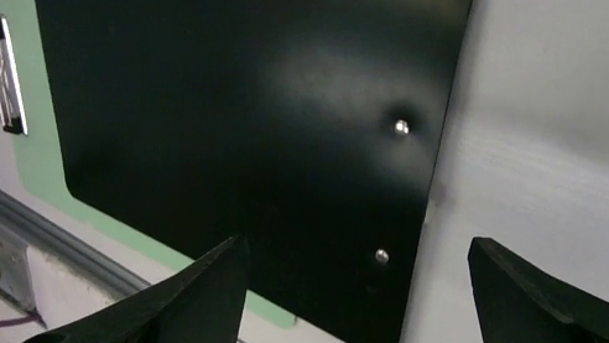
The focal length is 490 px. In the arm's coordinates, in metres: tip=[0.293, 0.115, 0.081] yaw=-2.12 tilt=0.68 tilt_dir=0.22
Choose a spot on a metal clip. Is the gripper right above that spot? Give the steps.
Metal clip: at (1, 67)
Going straight down, the gripper lands at: (459, 159)
Offset right in the image: about -0.380 m
Offset up in the image: about 0.017 m
Image right, in the arm's axes = (cos(yaw), sin(yaw)) = (cos(-2.12), sin(-2.12)) = (-0.522, -0.853)
Image up, in the arm's axes = (-sin(yaw), cos(yaw)) = (0.853, -0.522)
Move = offset right * image right + offset up * image up = -0.380 * (-0.522, -0.853) + 0.017 * (0.853, -0.522) = (0.213, 0.315) m
New position = tip + move = (0.293, 0.115) + (0.213, 0.315) = (0.506, 0.430) m
Distance to move = sqrt(0.213^2 + 0.315^2) = 0.380 m
Lined up (within 0.02 m)? 0.380 >= 0.02, so no
